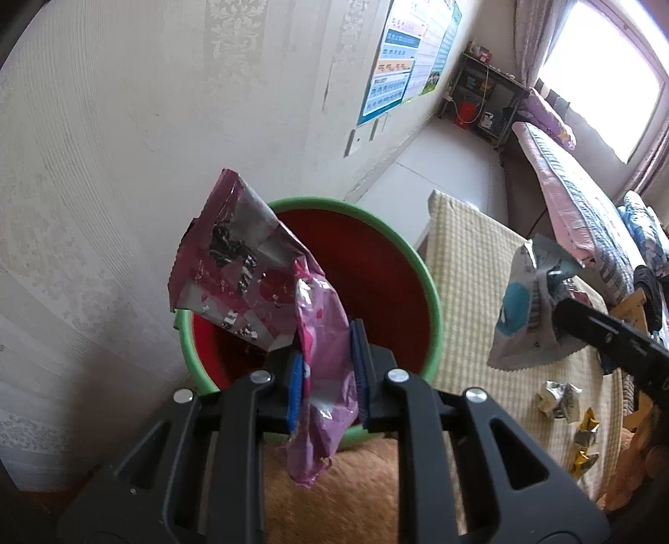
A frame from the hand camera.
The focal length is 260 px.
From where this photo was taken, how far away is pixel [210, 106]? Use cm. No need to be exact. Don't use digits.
Twenty-two centimetres

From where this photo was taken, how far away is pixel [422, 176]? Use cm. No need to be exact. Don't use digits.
One hundred twenty-eight centimetres

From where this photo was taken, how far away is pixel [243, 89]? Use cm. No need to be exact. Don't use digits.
Twenty-four centimetres

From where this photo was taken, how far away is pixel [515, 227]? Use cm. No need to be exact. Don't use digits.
One hundred four centimetres

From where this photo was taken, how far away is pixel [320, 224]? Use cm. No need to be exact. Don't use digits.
Thirty centimetres

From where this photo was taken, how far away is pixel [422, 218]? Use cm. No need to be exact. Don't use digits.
One hundred eight centimetres

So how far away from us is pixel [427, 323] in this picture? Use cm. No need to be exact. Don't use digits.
Twenty-three centimetres

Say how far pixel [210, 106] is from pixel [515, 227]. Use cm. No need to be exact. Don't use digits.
One hundred thirty-three centimetres

